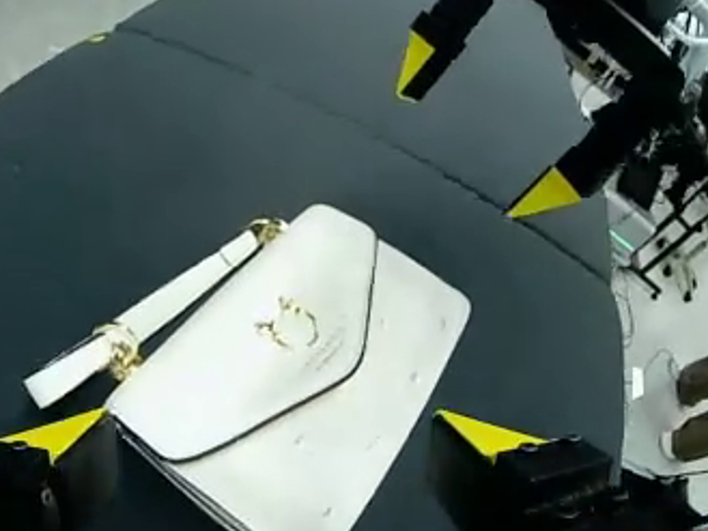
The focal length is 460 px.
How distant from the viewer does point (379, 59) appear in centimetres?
60.5

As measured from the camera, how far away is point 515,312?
414 millimetres

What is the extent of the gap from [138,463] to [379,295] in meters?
0.180

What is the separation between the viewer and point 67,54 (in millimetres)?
391

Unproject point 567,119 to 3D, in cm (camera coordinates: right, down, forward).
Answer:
(41.7, -27.2, 77.5)

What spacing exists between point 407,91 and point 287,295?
142 millimetres

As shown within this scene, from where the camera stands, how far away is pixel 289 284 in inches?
10.66

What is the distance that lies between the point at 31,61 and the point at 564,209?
2018 millimetres

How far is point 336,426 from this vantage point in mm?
228

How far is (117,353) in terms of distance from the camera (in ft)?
0.691

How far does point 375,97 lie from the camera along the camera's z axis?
0.533m

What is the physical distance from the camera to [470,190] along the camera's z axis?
49.7 centimetres

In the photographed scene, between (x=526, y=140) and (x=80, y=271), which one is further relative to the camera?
(x=526, y=140)

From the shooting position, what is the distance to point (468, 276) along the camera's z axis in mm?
415

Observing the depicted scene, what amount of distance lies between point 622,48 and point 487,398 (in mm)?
271

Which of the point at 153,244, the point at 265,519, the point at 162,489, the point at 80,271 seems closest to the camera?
the point at 265,519

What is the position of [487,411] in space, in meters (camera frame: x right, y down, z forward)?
(0.110, 0.115, 0.341)

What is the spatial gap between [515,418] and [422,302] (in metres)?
0.145

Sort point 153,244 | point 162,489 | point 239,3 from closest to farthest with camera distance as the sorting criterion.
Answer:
point 162,489 → point 153,244 → point 239,3

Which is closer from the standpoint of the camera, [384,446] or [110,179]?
[384,446]

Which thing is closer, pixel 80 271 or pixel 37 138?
pixel 80 271

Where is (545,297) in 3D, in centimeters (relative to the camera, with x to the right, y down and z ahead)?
(20.1, 3.3, 44.5)

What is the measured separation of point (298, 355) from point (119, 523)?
5.62 inches
